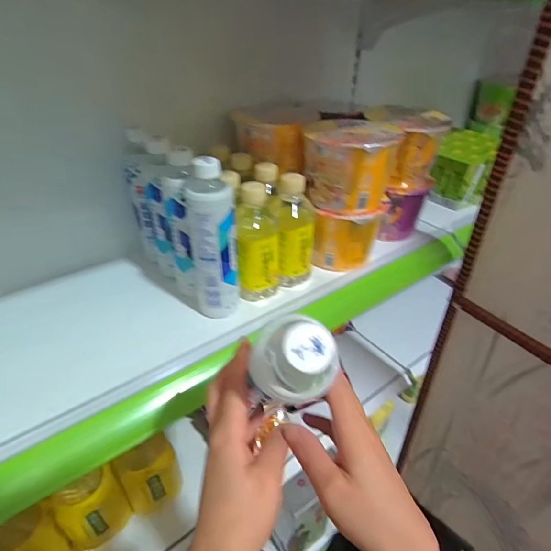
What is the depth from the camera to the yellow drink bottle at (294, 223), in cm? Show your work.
Edges: (290, 172), (300, 284)
True span across the view: about 16.7 cm
Apparent span = sqrt((300 - 290)^2 + (284 - 172)^2) = 112 px
Focal length: about 380 px
Depth = focal length * true span / apparent span = 380 * 16.7 / 112 = 56.7 cm
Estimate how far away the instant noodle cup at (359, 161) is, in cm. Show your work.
Edges: (303, 138), (402, 138)
True span across the view: about 15.4 cm
Apparent span = 402 - 303 = 99 px
Depth = focal length * true span / apparent span = 380 * 15.4 / 99 = 59.1 cm
